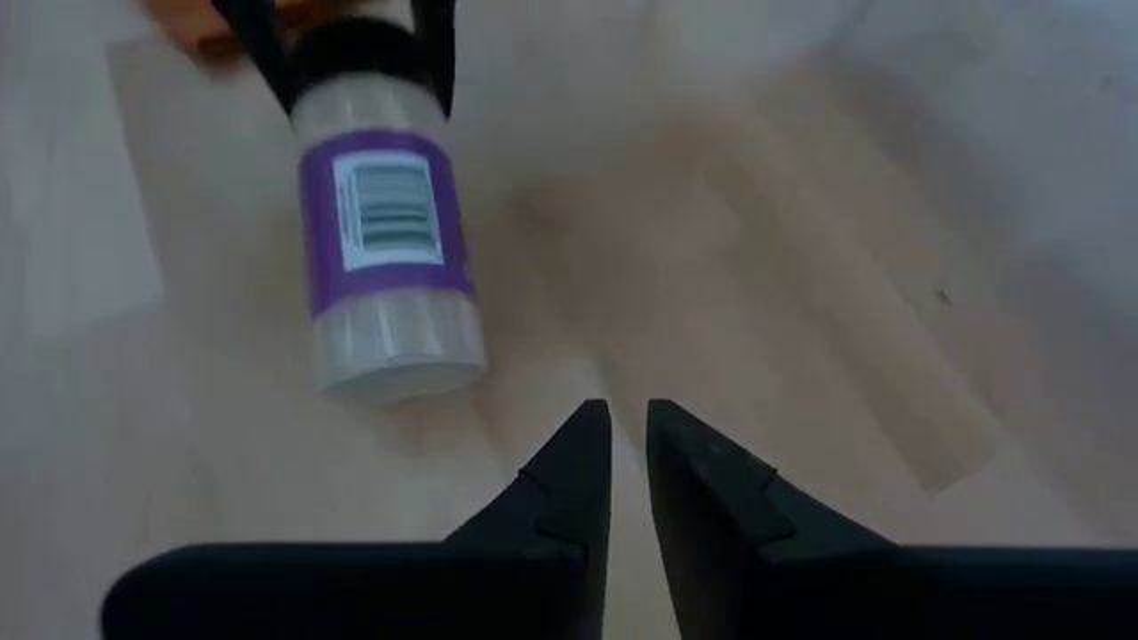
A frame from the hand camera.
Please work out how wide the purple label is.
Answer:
4.4 centimeters
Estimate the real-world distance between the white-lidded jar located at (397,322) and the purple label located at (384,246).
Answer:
2.2 centimeters
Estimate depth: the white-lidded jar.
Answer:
15.4 centimeters
